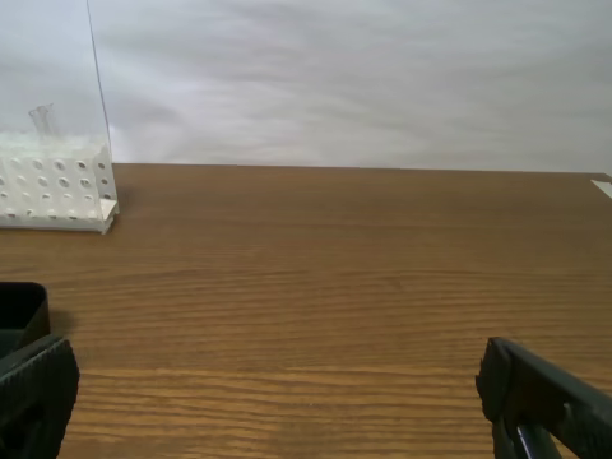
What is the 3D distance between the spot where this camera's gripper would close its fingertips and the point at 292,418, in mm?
200

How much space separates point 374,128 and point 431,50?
0.413ft

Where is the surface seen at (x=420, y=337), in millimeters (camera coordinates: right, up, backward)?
(94, -90, -353)

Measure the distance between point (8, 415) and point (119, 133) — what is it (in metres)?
0.584

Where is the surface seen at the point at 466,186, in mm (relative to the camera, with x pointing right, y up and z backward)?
(231, 62, -624)

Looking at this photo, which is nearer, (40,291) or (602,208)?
(40,291)

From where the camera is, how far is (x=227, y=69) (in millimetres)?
561

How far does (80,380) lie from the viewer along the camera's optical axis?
283mm

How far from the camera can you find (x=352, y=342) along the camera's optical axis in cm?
34.1

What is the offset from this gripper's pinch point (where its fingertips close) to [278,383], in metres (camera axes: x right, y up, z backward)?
(-0.013, -0.079, -0.200)

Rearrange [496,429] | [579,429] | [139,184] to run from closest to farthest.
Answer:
[579,429] → [496,429] → [139,184]

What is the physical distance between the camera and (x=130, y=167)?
0.594 meters

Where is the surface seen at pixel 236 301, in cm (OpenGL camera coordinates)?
(-6.2, -6.4, -36.9)

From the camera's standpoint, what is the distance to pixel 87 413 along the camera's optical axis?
0.859 ft

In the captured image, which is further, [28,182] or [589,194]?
[589,194]

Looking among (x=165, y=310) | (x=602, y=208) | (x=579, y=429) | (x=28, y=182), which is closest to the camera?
(x=579, y=429)

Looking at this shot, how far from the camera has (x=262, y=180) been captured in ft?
1.944

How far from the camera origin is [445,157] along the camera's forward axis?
668 mm

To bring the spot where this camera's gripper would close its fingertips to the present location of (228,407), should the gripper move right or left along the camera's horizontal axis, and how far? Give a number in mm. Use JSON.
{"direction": "left", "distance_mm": 45}

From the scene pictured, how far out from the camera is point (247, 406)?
280 mm

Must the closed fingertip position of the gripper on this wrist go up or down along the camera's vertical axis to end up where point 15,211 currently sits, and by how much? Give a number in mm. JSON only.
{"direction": "up", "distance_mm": 51}

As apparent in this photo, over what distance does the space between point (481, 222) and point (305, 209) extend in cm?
21.9

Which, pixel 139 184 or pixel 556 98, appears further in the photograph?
pixel 556 98

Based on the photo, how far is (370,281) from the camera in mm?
412

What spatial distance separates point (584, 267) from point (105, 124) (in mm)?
626

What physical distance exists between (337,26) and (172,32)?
21.3 cm

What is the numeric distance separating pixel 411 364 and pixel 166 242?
27.2cm
